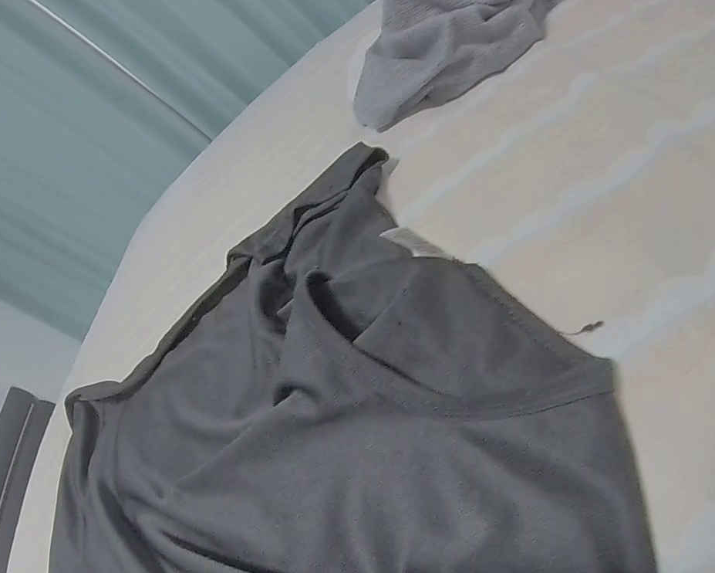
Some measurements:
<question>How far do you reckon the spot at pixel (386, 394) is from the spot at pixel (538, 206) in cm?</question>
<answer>Just about 12.3cm.</answer>
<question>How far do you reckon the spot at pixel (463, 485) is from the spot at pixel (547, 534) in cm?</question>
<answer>Just about 3.6cm.</answer>
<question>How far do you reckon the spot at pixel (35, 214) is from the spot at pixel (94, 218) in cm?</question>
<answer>Just about 32.9cm.</answer>
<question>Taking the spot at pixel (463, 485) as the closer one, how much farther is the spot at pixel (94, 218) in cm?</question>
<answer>That's about 173.8cm.</answer>
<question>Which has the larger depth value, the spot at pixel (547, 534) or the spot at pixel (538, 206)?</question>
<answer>Farther: the spot at pixel (538, 206)</answer>
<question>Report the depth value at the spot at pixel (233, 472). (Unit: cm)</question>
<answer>22.2cm from the camera.</answer>
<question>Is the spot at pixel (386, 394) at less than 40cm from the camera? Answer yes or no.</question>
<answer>Yes.</answer>
